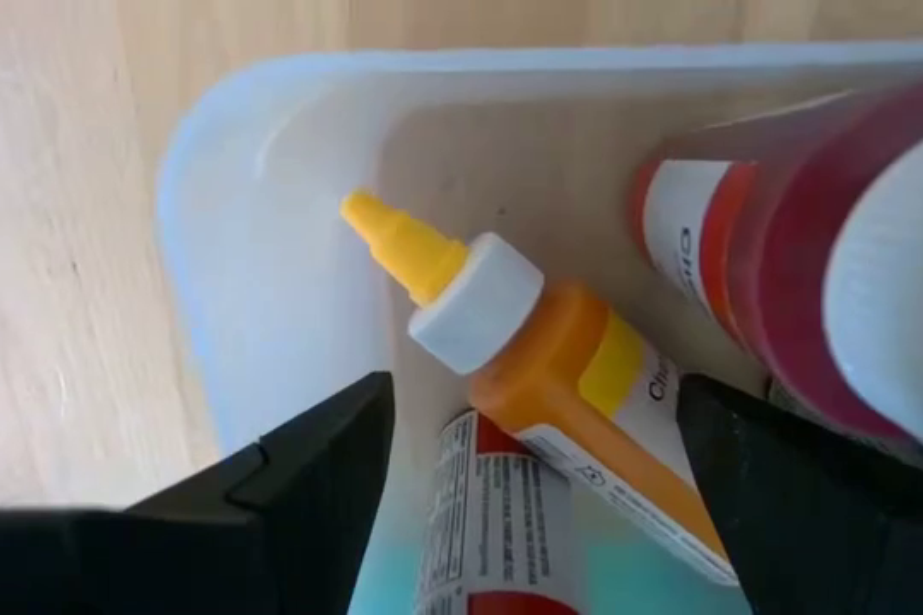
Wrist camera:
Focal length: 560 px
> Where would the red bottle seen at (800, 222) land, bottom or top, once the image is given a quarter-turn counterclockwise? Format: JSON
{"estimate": "top"}
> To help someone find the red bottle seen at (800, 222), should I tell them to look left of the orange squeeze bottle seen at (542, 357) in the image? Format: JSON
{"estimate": "no"}
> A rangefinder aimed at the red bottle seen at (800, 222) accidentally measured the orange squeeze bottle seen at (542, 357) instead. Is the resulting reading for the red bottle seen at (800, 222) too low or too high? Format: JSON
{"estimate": "too high"}
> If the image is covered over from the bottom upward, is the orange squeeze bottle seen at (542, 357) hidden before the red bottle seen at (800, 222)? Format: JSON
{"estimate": "yes"}
